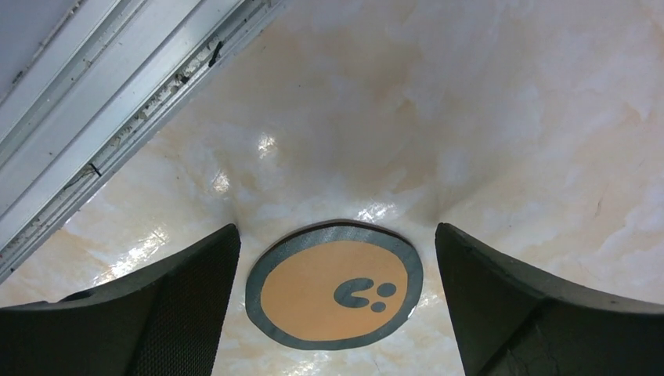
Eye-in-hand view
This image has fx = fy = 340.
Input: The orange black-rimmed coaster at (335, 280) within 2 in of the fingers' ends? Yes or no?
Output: yes
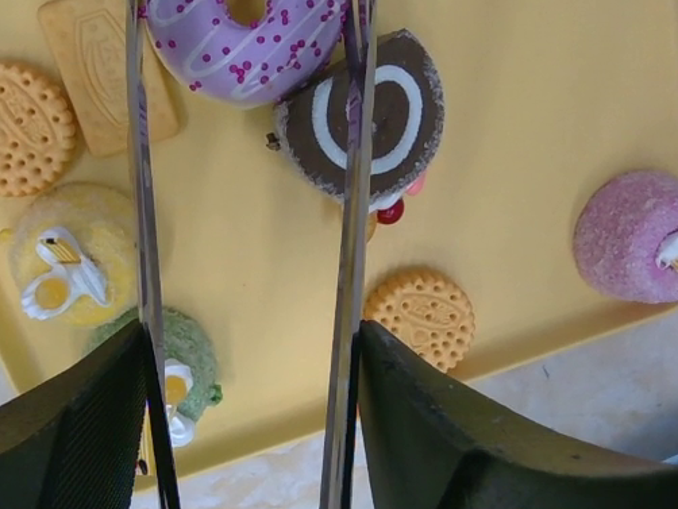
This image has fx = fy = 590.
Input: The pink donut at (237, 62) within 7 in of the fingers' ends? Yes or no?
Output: yes
